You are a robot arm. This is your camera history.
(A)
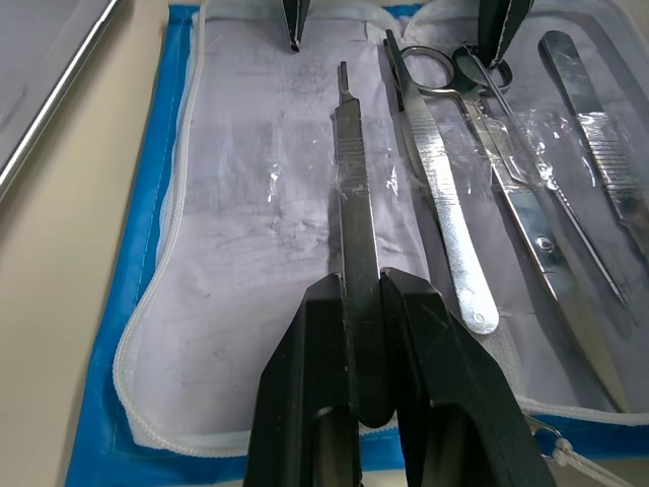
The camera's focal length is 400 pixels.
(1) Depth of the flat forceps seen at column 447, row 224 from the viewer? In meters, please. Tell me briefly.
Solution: Depth: 0.119 meters.
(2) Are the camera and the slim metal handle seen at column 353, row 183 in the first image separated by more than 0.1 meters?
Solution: Yes.
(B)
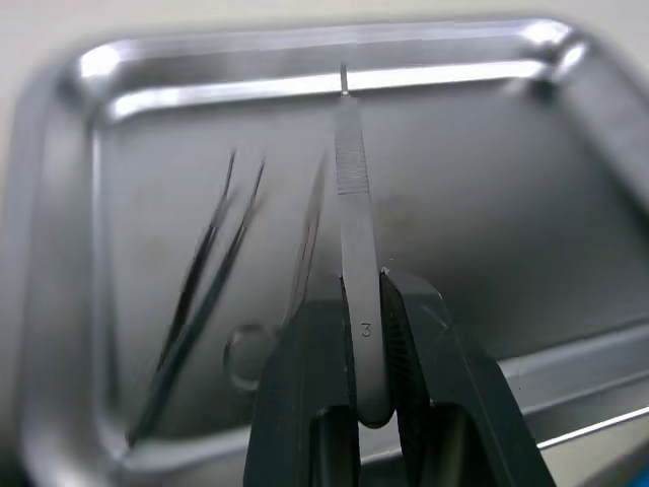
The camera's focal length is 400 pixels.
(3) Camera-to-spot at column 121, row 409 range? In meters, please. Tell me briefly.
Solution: Depth: 0.130 meters.
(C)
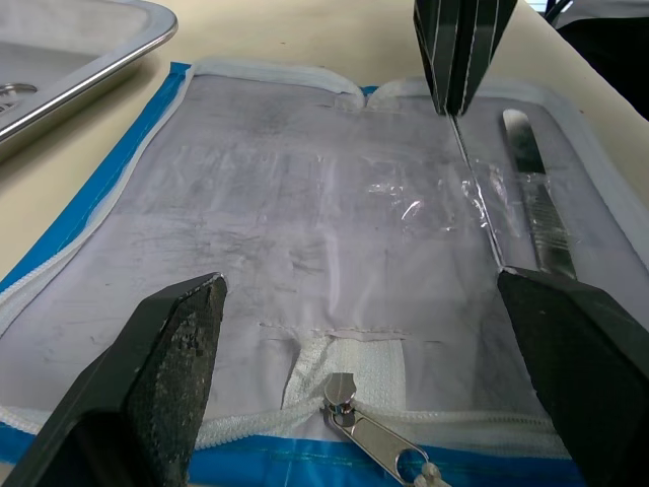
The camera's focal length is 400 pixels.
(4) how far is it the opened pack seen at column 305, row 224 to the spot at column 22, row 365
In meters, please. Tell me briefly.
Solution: About 0.083 meters.
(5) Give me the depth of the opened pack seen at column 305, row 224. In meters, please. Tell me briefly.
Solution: Its depth is about 0.130 meters.
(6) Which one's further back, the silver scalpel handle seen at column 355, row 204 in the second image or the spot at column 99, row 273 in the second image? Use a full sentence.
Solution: That's the spot at column 99, row 273 in the second image.
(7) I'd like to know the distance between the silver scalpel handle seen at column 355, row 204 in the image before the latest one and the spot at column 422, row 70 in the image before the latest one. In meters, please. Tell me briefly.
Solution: Just about 0.172 meters.
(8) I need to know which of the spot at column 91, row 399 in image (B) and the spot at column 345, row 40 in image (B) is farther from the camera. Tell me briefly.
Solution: Looks like the spot at column 345, row 40 in image (B).
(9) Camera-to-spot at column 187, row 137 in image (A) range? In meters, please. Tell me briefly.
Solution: It's roughly 0.138 meters from the lens.
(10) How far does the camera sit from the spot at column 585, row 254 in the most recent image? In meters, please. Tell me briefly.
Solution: Estimated at 0.117 meters.
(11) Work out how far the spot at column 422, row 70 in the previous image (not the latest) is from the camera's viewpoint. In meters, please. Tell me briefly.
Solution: Approximately 0.238 meters.
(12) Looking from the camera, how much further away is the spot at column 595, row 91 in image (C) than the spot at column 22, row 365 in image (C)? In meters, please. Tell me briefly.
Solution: It's 0.107 meters deeper.
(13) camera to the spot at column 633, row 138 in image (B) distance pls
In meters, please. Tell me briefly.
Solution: Estimated at 0.228 meters.
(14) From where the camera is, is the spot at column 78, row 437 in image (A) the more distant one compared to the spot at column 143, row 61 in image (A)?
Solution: No.
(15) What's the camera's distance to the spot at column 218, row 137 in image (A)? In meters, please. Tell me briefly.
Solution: Estimated at 0.138 meters.
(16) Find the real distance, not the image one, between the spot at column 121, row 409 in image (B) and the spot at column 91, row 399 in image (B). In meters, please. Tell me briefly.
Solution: That's roughly 0.010 meters.
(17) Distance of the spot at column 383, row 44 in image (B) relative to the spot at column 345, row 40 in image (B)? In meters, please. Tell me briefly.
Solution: My estimate is 0.023 meters.
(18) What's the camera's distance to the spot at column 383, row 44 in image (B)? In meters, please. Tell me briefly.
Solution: It's about 0.223 meters away.
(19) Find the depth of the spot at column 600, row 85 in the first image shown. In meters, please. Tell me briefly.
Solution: Around 0.147 meters.
